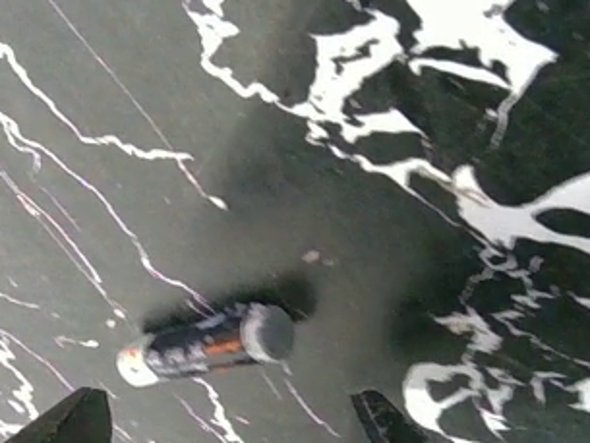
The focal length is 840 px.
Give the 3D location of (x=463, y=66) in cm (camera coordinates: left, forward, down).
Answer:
(-2.1, 10.6, -1.9)

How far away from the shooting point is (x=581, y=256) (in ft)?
0.39

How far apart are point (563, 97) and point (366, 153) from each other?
2.9 cm

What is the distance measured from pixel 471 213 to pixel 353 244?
0.02 meters

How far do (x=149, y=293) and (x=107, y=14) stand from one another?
0.201ft

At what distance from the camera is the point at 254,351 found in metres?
0.15

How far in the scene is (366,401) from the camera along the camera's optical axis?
139 mm

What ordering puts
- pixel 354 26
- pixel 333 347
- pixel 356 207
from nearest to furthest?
pixel 354 26, pixel 356 207, pixel 333 347

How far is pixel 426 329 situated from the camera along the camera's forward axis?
0.14 meters

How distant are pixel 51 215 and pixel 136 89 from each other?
43 mm

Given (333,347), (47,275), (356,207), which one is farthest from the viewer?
(47,275)

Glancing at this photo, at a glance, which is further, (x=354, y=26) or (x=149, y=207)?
(x=149, y=207)

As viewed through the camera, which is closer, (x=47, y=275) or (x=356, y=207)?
(x=356, y=207)

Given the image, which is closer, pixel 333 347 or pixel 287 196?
pixel 287 196

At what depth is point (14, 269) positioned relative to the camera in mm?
180

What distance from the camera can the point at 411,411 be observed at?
157mm

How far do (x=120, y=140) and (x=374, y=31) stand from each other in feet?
0.17

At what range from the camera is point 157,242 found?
154mm

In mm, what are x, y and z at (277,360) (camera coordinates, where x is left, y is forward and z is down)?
(3, 153, 26)

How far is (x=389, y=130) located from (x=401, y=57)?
0.01 meters

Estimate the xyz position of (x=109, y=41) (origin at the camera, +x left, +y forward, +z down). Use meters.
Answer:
(0.028, 0.126, -0.026)

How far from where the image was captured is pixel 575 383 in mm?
135

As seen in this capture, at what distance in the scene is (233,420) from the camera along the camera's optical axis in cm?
18.6
